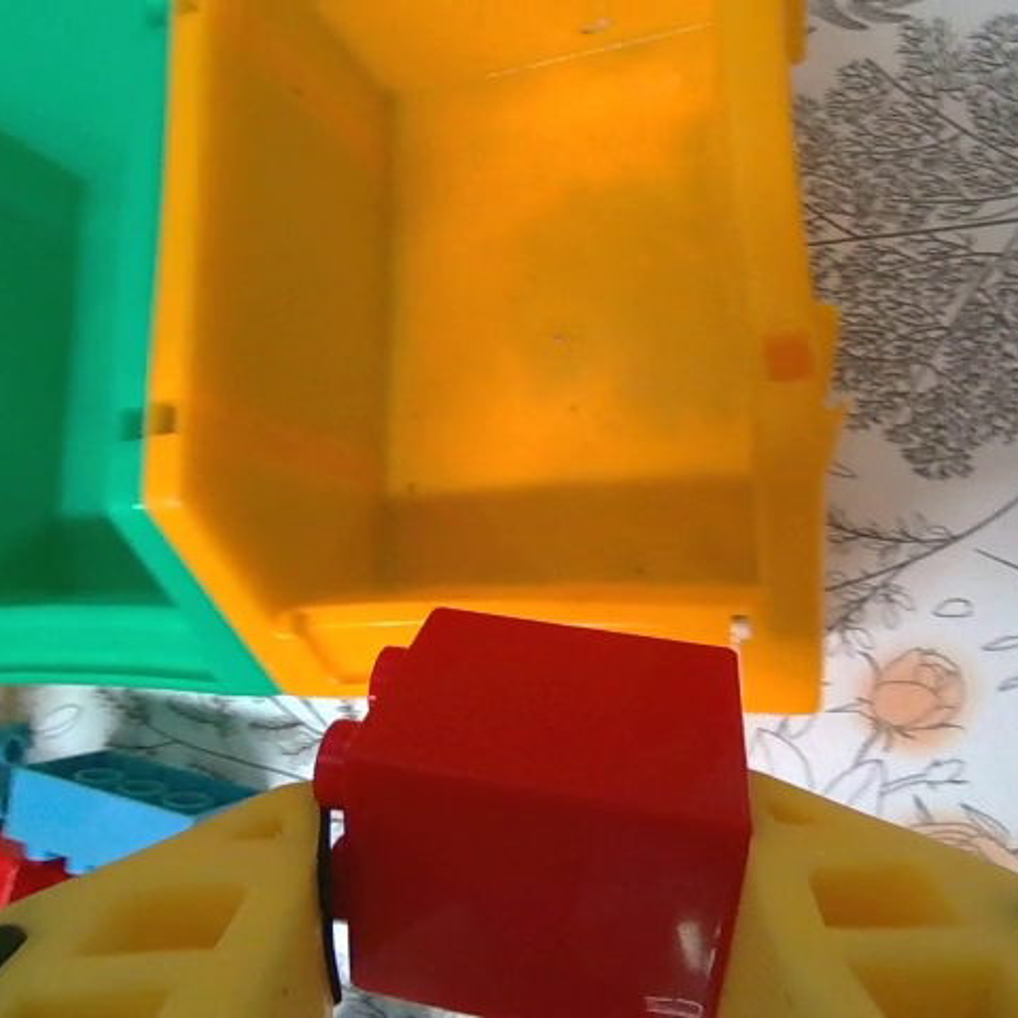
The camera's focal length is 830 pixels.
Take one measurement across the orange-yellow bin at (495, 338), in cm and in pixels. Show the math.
Real size ≈ 12.4 cm
Edge pixels: (158, 332), (829, 357)
Size in the image = √((829 - 158)² + (357 - 332)²) = 671 px
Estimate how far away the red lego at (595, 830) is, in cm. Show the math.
Real size ≈ 4.2 cm
Edge pixels: (317, 792), (747, 851)
Size in the image = √((747 - 317)² + (851 - 792)²) = 434 px
Distance = focal length · real size / size in the image = 830 · 4.2 / 434 = 8.0 cm
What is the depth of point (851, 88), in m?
0.198
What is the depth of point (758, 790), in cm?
8.6
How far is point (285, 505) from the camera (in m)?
0.186
